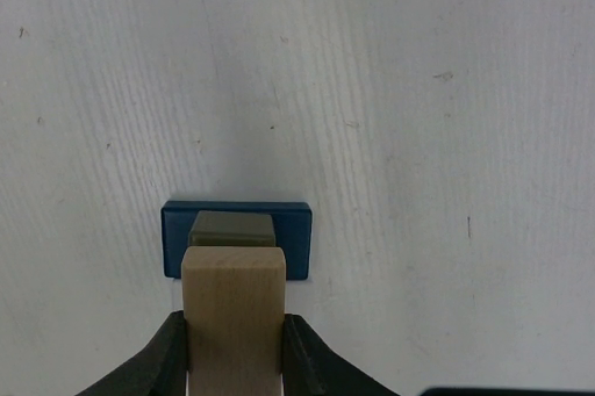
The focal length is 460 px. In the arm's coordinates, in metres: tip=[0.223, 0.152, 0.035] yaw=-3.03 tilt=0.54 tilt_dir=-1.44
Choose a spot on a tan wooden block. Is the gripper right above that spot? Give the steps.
Tan wooden block: pixel (233, 285)
Going straight down, the gripper lands at: (239, 313)
Gap right in the picture ≈ -0.001 m
Gap up in the picture ≈ 0.016 m
Picture right, in the arm's axes = (cos(yaw), sin(yaw)) = (cos(-3.03), sin(-3.03)) = (-0.994, -0.111)
Picture up, in the arm's axes = (-sin(yaw), cos(yaw)) = (0.111, -0.994)
Move = gap right · picture right + gap up · picture up = -0.001 · (-0.994, -0.111) + 0.016 · (0.111, -0.994) = (0.003, -0.016) m
New position = tip + move = (0.223, 0.152) + (0.003, -0.016) = (0.226, 0.136) m
Length of the move = √(0.003² + (-0.016)²) = 0.016 m
Lined up (within 0.02 m)? 0.016 < 0.02, so yes
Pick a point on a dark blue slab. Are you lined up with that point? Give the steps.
Dark blue slab: pixel (293, 216)
Going straight down, the gripper lands at: (239, 313)
Gap right in the picture ≈ 0.020 m
Gap up in the picture ≈ 0.023 m
Picture right, in the arm's axes = (cos(yaw), sin(yaw)) = (cos(-3.03), sin(-3.03)) = (-0.994, -0.111)
Picture up, in the arm's axes = (-sin(yaw), cos(yaw)) = (0.111, -0.994)
Move = gap right · picture right + gap up · picture up = 0.020 · (-0.994, -0.111) + 0.023 · (0.111, -0.994) = (-0.017, -0.025) m
New position = tip + move = (0.223, 0.152) + (-0.017, -0.025) = (0.206, 0.127) m
Length of the move = √((-0.017)² + (-0.025)²) = 0.030 m
Lined up (within 0.02 m)? 0.030 ≥ 0.02, so no
